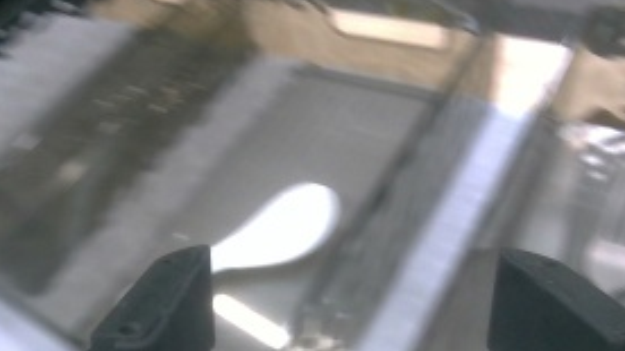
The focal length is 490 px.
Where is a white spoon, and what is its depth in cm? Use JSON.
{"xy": [288, 227], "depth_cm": 26.7}
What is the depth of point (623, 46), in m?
0.244
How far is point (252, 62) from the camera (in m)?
0.385
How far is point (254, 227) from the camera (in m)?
0.278
